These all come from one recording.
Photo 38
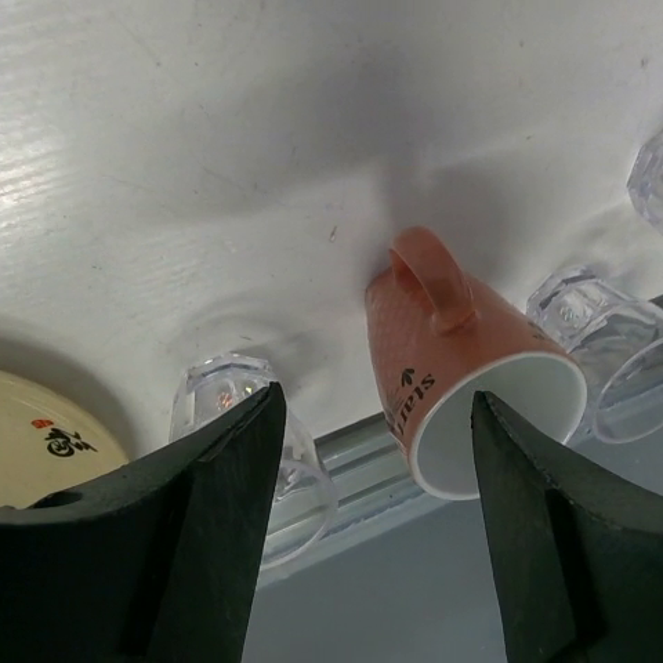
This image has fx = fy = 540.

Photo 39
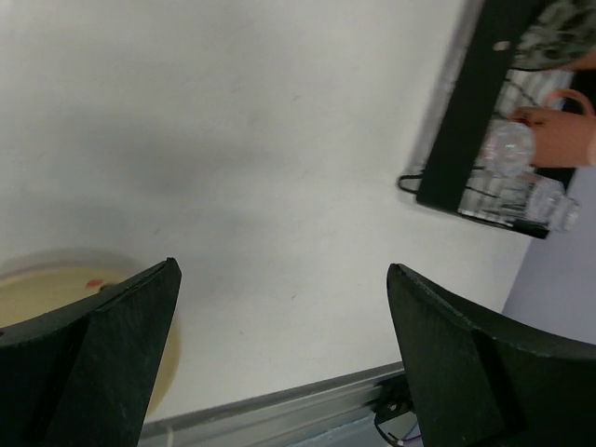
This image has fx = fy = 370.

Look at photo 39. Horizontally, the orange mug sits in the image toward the right.
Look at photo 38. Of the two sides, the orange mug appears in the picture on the right.
